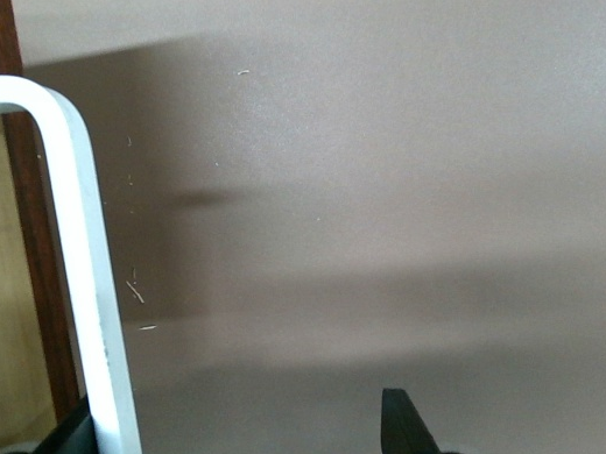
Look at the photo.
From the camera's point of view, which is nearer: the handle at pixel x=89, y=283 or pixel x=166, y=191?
handle at pixel x=89, y=283
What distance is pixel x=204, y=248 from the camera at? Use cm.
27.5
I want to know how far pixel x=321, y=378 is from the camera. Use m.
0.280
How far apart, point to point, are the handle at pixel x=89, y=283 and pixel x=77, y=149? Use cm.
3.7
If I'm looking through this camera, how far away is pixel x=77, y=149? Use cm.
12.1
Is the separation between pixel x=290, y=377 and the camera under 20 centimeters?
Nope
